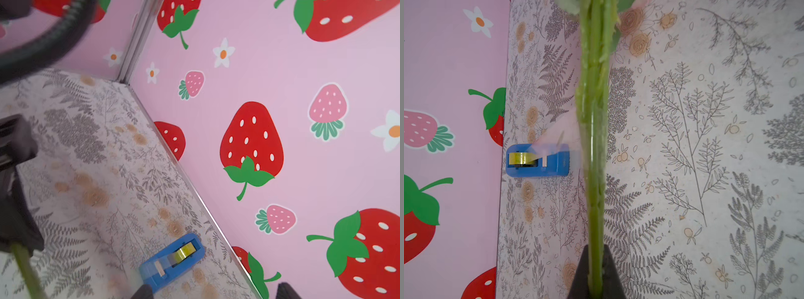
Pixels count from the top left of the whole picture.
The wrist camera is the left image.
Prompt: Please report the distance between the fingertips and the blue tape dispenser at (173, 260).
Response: 0.300 m.

